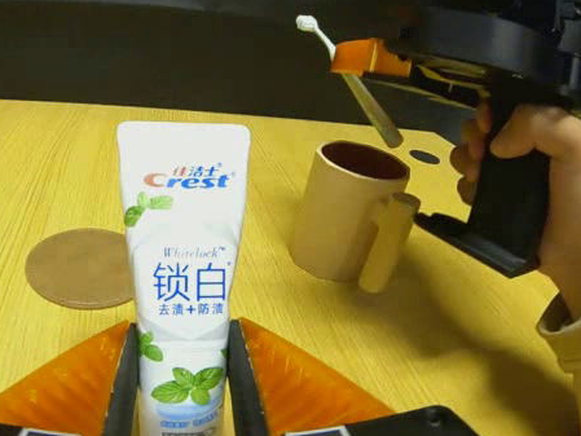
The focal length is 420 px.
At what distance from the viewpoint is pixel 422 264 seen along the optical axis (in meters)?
0.353

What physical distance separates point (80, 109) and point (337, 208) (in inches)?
16.43

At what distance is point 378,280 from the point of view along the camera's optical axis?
0.272m

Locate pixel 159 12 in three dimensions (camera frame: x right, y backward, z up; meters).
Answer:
(-0.163, -0.469, 0.312)

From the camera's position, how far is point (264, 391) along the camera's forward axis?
0.106 m

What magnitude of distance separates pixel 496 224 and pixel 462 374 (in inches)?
4.79

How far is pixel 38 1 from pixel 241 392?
56.7cm

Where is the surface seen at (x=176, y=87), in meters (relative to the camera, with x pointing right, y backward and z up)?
(-0.158, -0.547, 0.212)

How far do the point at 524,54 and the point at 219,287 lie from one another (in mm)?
159

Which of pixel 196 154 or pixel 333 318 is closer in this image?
pixel 196 154

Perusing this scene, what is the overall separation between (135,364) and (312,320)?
0.164 m

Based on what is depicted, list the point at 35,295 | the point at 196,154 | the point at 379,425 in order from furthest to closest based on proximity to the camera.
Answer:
the point at 35,295 → the point at 196,154 → the point at 379,425

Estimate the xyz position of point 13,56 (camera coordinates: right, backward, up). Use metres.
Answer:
(-0.371, -0.431, 0.249)

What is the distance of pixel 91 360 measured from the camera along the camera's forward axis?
0.109 metres

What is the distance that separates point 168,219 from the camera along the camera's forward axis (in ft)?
0.360

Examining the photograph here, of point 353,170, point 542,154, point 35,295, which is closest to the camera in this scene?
point 542,154

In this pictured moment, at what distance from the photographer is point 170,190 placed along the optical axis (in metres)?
0.108

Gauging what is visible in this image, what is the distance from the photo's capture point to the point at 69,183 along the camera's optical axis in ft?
1.088

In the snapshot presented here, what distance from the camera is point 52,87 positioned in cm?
48.2

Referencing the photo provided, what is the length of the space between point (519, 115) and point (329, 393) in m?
0.163

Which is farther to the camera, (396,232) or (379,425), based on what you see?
(396,232)

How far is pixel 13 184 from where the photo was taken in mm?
304

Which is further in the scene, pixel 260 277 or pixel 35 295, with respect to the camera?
pixel 260 277
